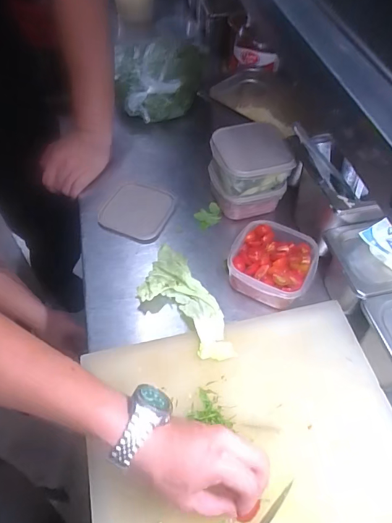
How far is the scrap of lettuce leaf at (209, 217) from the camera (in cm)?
65.2
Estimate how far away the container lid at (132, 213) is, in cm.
66.2
